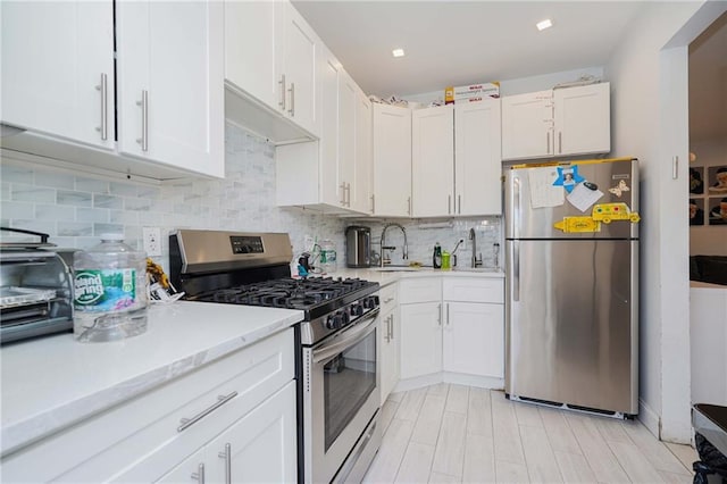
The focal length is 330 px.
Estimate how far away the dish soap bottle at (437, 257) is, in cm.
314.5
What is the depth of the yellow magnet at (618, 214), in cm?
207.8
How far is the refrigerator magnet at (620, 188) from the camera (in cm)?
207.0
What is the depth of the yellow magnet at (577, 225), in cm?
214.6
